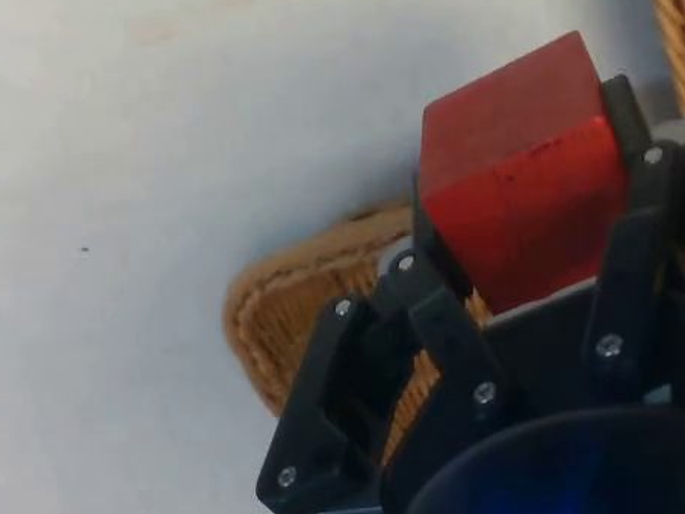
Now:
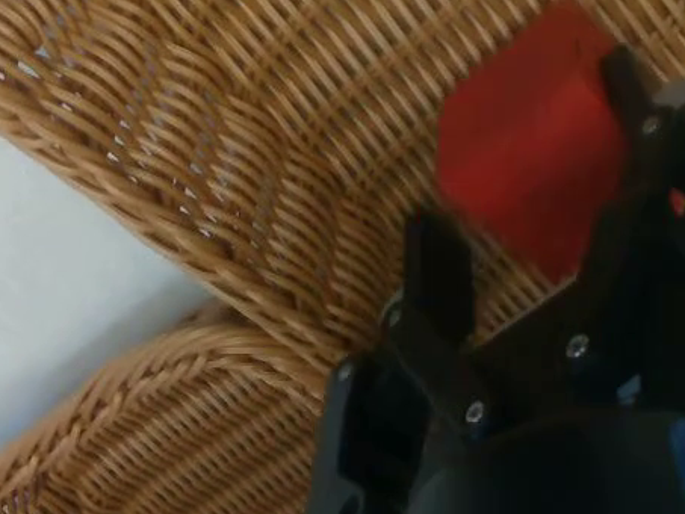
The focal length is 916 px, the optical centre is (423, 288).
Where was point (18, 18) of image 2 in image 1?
out of view
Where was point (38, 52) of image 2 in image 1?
out of view
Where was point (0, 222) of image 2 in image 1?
[427, 22]
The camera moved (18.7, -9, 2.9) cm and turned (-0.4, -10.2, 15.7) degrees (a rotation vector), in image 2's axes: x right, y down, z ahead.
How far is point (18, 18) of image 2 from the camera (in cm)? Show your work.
Match in image 1: out of view, so can't triangulate
Depth ≈ 23.8 cm
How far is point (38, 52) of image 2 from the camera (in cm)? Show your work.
Match in image 1: out of view, so can't triangulate
Depth ≈ 24.1 cm
